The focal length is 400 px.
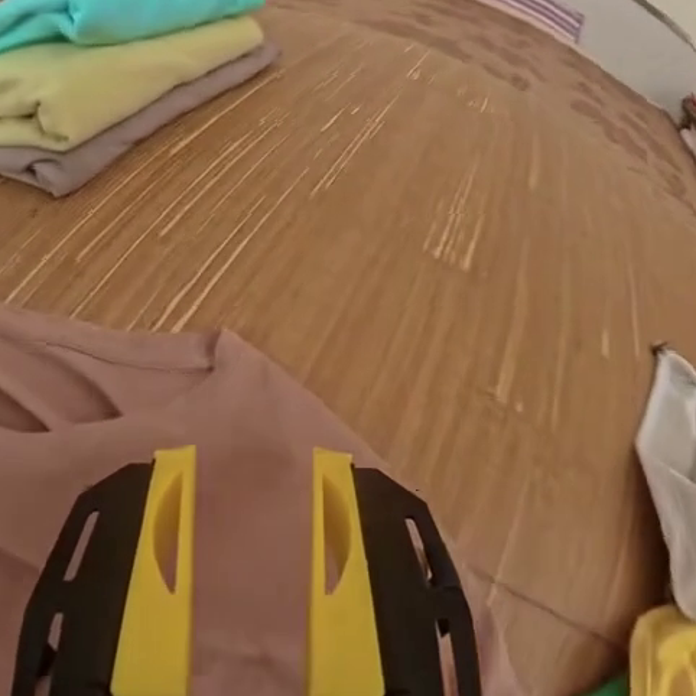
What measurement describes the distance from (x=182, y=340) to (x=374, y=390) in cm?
11.8

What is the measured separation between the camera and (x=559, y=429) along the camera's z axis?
274 millimetres

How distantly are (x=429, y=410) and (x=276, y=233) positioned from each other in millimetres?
161

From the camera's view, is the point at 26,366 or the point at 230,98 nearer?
the point at 26,366

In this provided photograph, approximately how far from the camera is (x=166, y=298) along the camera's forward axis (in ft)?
0.785

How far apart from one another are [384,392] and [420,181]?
228 millimetres

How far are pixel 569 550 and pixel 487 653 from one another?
0.294ft

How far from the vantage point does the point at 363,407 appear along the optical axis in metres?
0.236

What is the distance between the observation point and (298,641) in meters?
0.159

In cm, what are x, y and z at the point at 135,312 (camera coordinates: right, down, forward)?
(-12.8, -2.7, 22.8)

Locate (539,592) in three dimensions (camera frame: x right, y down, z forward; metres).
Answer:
(0.127, 0.136, 0.210)

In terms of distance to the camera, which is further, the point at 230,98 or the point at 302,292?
the point at 230,98

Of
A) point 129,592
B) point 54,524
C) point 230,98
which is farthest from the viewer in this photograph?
point 230,98

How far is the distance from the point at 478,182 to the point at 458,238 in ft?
0.352

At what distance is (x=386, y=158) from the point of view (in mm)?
383

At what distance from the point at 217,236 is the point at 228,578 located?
0.223 metres

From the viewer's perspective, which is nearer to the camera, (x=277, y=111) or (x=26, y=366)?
(x=26, y=366)

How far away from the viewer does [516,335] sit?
305mm

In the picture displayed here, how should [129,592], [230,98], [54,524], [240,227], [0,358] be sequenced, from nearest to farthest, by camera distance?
[129,592] → [54,524] → [0,358] → [240,227] → [230,98]

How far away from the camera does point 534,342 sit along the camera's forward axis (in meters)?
0.308

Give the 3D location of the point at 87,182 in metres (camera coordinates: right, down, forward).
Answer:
(-0.200, -0.150, 0.282)

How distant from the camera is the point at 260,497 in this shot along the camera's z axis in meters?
0.191

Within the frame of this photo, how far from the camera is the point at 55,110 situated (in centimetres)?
21.3
